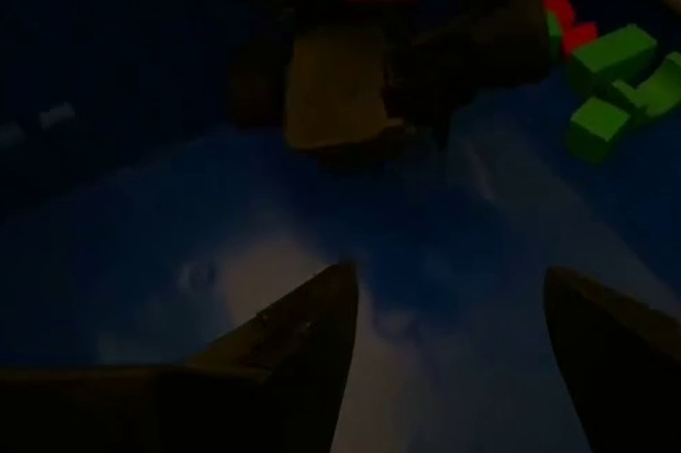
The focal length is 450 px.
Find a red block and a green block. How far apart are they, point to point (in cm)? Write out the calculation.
Red block: pixel (558, 3), depth ≈ 38.9 cm
Green block: pixel (597, 126), depth ≈ 30.0 cm
Gap across the image ≈ 12.3 cm
Depth gap = 38.9 − 30.0 = 8.9 cm
Total distance = √(gap across the image² + depth gap²) = √(12.3² + 8.9²) = 15.2 cm
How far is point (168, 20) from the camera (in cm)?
27.4
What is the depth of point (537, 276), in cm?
27.2
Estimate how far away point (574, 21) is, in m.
0.404
